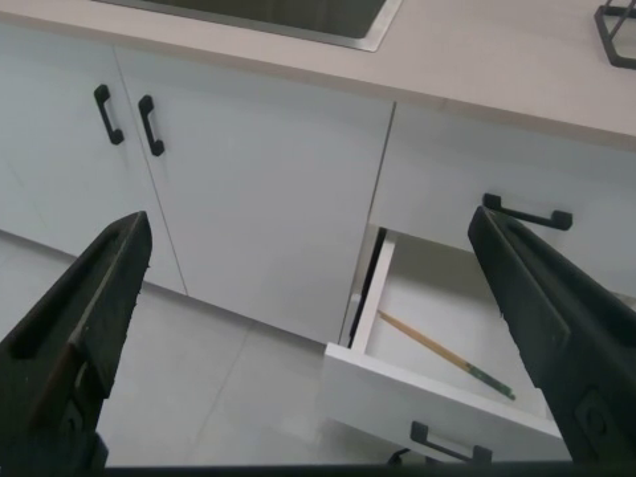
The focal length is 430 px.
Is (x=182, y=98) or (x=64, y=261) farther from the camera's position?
(x=64, y=261)

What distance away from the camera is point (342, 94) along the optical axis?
1.634 ft

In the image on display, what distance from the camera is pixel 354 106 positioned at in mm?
505

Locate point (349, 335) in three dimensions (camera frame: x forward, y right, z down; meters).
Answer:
(0.891, 0.061, 0.200)

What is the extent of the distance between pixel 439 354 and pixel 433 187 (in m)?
0.307

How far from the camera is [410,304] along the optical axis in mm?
782

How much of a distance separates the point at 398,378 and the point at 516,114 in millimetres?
319

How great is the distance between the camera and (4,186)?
0.918 m

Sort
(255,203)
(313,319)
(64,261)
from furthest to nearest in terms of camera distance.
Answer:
(64,261)
(313,319)
(255,203)

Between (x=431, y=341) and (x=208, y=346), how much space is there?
1.809ft

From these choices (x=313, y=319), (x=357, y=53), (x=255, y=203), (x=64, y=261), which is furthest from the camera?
(x=64, y=261)

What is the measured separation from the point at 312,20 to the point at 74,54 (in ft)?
1.095

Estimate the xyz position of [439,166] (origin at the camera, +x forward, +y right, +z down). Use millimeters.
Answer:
(530, 142, -86)

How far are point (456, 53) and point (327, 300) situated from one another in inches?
18.22

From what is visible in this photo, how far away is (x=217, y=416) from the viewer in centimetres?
94.0

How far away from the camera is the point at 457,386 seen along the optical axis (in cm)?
68.8

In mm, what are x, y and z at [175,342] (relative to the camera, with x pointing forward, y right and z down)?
(1031, -351, 256)

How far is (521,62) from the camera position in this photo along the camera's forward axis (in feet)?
1.793

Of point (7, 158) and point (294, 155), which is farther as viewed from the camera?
point (7, 158)

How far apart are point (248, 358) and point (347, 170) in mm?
619

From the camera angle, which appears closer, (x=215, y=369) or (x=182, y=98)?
(x=182, y=98)

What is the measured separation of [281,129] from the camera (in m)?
0.563

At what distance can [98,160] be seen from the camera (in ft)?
2.419
